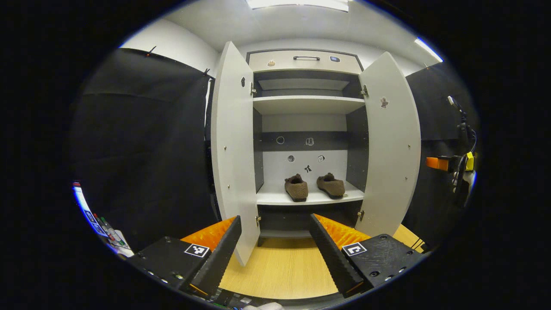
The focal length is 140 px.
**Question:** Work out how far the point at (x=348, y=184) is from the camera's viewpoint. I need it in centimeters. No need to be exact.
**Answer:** I'd say 70 cm.

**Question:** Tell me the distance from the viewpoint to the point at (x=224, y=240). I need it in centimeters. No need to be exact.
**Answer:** About 9 cm.

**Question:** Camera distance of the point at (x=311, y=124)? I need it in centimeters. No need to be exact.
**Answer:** It's roughly 77 cm from the lens.

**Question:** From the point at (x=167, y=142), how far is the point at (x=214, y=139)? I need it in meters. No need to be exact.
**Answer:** Around 0.81 m, point to point.

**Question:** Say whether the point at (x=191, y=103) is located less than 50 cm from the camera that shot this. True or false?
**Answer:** false

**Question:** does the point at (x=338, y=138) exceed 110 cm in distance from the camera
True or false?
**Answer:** false

